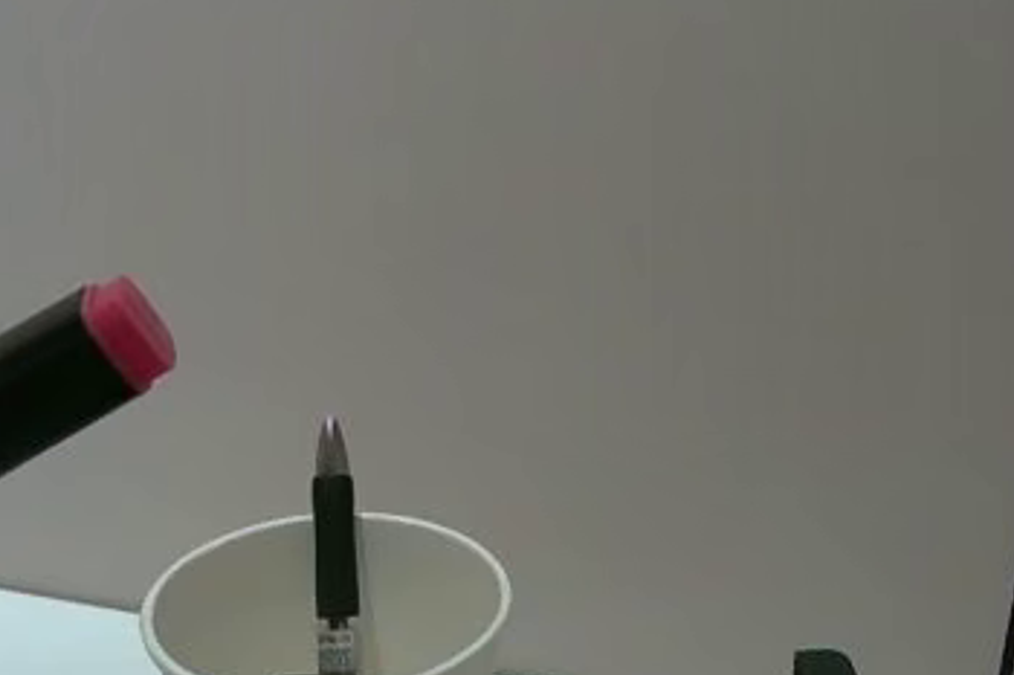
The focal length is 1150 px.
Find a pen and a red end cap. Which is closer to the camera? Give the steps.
Pen: at (337, 522), depth ≈ 31.5 cm
Red end cap: at (123, 323), depth ≈ 13.9 cm
Depths: 13.9 < 31.5
Answer: red end cap
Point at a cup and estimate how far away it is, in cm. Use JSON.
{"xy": [227, 624], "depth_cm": 30.7}
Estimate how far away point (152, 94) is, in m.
0.401
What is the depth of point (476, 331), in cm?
40.0
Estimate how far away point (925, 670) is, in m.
0.398
